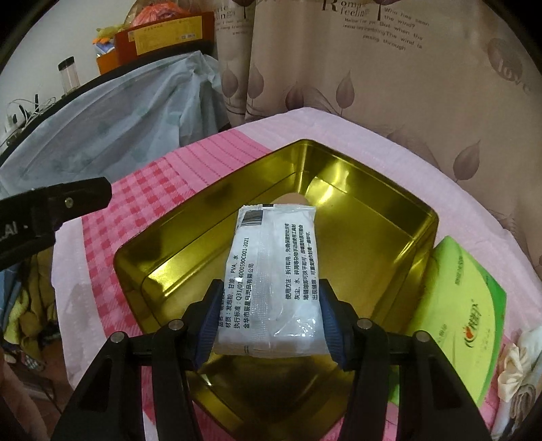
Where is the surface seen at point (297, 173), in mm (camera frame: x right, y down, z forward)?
(34, -68, 246)

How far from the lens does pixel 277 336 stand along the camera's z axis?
9.0cm

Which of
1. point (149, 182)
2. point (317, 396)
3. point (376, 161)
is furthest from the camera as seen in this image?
point (376, 161)

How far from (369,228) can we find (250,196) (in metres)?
0.13

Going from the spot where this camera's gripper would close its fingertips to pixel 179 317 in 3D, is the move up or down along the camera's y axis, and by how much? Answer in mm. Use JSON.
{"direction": "down", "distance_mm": 33}

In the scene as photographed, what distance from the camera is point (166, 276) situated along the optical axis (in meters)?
0.16

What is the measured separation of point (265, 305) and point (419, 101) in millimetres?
401

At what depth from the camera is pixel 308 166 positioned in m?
0.24

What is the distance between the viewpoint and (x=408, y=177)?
0.27 metres

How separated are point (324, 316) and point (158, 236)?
134mm

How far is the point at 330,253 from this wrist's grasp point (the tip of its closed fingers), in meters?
0.08

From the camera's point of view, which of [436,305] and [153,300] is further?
[153,300]

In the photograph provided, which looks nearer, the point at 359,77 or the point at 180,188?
the point at 180,188

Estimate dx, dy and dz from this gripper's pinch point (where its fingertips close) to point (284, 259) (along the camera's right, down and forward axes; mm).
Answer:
(7, -20, -14)

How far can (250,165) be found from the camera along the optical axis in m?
0.19

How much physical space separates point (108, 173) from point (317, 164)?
681 millimetres

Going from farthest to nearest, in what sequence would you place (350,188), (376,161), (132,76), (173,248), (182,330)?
1. (132,76)
2. (376,161)
3. (350,188)
4. (173,248)
5. (182,330)

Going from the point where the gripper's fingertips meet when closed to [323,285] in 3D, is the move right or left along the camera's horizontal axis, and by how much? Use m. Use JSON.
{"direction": "right", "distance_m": 0.027}

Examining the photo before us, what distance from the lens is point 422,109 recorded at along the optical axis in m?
0.25

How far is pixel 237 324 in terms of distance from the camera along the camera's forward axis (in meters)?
0.09

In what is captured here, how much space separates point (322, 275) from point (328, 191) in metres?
0.11

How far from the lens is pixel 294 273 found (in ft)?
0.36

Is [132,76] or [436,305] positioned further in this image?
[132,76]

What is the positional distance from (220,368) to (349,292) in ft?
0.39

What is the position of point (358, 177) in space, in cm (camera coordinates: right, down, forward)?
(9.6, -5.7, 20.8)

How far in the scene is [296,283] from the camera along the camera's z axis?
10.6 cm

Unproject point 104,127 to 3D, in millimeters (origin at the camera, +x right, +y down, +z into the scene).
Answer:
(-521, -321, 444)
